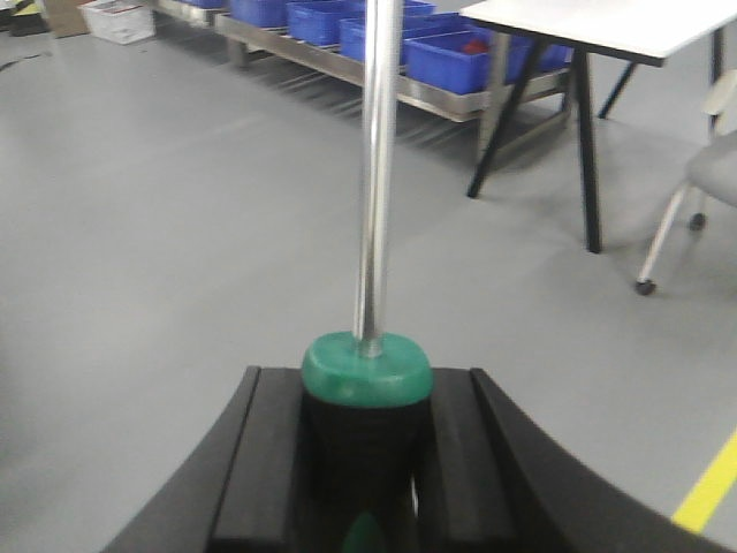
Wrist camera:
nearer the camera? the point at (100, 490) or the point at (305, 35)

The point at (100, 490) is nearer the lens.

What is the depth value of the point at (30, 464)? Report lengths in m.

Maybe 1.42 m.

The point at (465, 250) farther than the point at (666, 38) by? Report lengths in m.

I'd say 0.46 m.

